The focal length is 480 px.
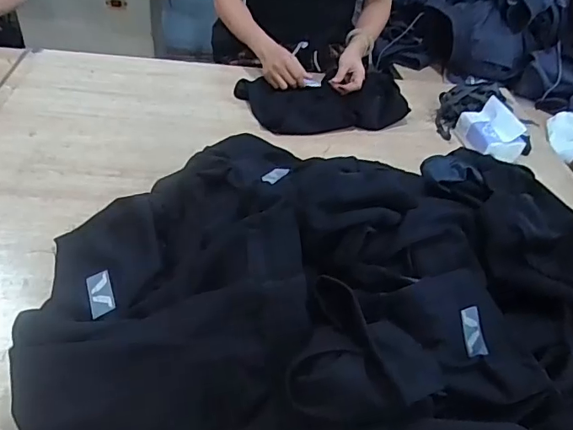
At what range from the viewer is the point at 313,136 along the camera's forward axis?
993 millimetres

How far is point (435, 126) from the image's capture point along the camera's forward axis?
1056 mm

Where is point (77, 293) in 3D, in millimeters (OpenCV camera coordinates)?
(-229, 87, 528)

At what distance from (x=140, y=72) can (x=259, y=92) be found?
292mm

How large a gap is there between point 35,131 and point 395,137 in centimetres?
70.3

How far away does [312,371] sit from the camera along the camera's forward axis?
17.73 inches

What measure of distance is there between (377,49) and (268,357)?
3.663ft

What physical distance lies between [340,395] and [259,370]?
8.0cm

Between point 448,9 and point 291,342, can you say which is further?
point 448,9

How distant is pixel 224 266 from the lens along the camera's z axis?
50.5 cm

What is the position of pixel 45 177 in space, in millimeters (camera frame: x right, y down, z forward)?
(-407, -63, 810)

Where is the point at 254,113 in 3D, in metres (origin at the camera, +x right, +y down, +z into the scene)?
(-0.065, -0.209, 0.993)

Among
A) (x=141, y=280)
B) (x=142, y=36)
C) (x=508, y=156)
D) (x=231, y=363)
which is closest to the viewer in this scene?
(x=231, y=363)

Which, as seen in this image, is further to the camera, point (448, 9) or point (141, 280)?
point (448, 9)

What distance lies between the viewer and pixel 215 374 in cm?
46.9

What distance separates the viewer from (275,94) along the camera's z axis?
103.5cm

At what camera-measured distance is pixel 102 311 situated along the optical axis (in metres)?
0.513

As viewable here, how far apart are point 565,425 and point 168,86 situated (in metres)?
0.944

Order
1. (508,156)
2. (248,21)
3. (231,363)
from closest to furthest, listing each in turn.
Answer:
1. (231,363)
2. (508,156)
3. (248,21)

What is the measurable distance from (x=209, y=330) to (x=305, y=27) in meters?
1.065

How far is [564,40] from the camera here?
122.7cm

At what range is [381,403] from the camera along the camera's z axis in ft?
1.449

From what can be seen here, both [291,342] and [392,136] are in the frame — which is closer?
[291,342]
